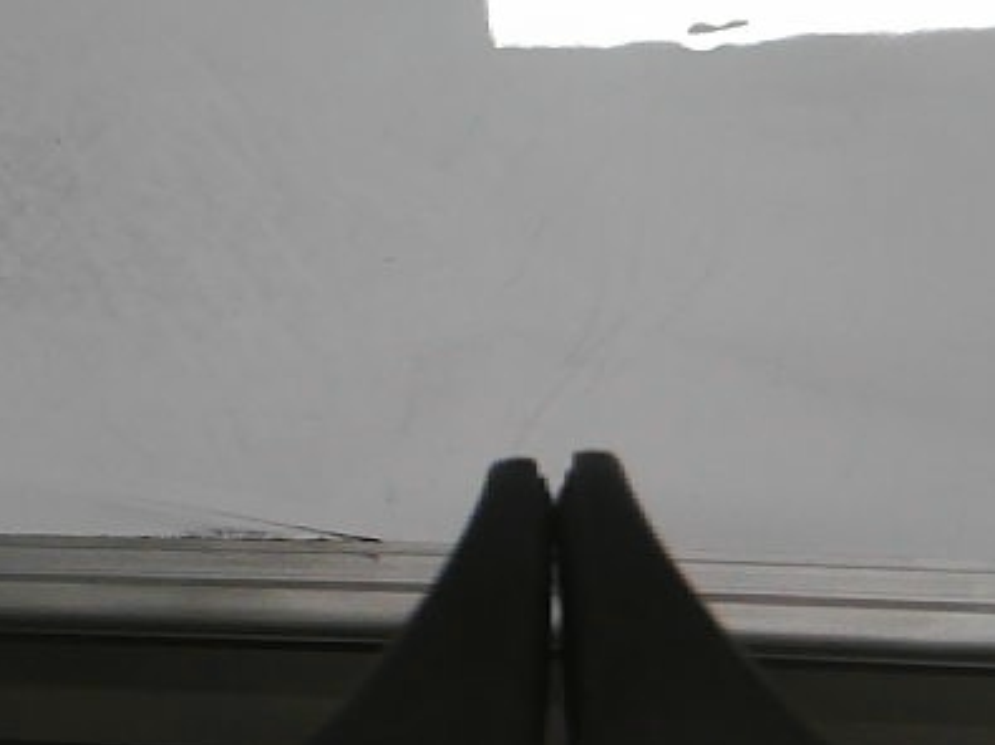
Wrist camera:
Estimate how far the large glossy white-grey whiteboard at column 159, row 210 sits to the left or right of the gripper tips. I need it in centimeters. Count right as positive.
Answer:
-10.2
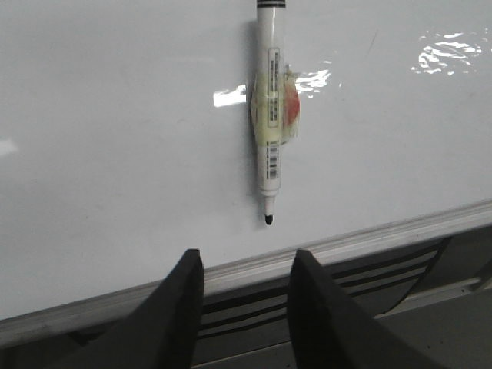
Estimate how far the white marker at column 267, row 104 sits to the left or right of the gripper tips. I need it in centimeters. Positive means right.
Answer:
1.3
